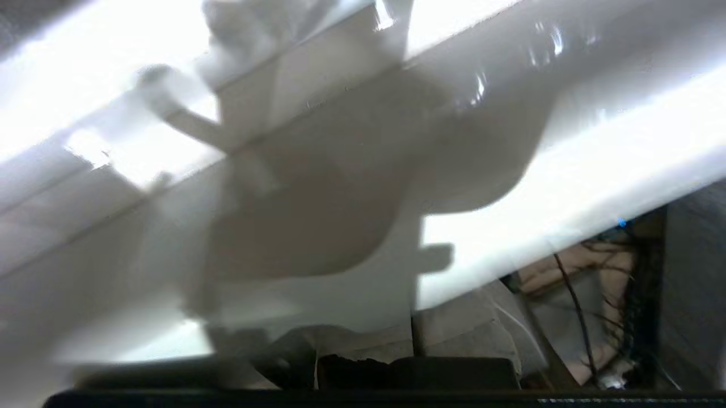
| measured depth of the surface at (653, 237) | 782 millimeters |
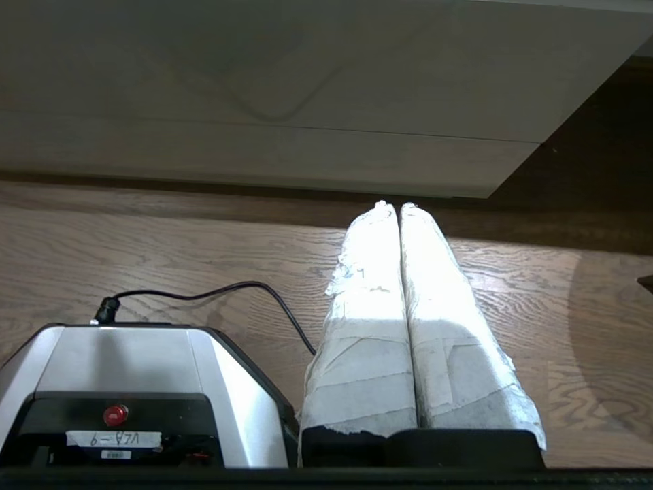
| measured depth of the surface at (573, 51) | 377 millimeters |
